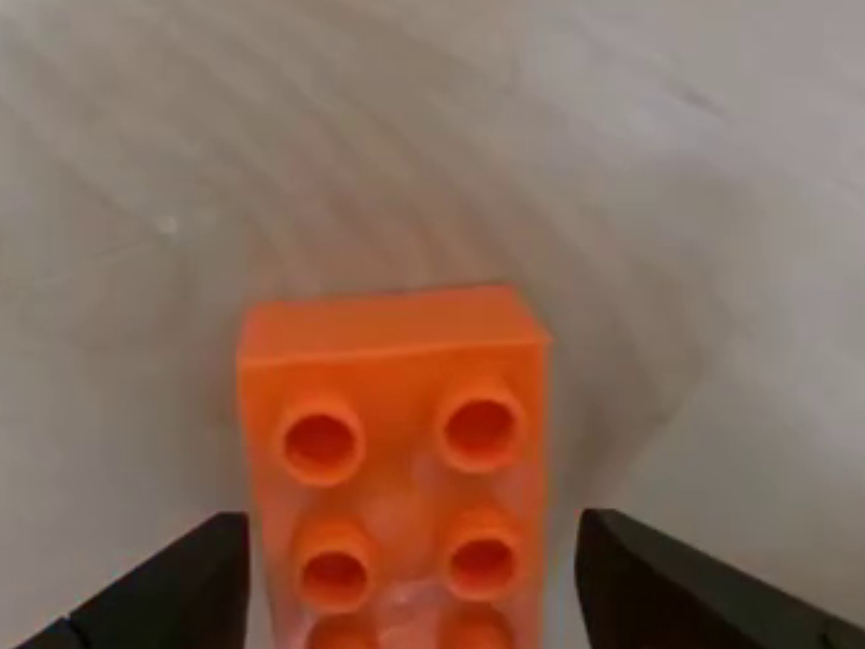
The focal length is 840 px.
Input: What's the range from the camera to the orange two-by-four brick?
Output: About 0.098 metres.
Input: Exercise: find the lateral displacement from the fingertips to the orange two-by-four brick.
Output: About 0.003 metres to the left, I think.
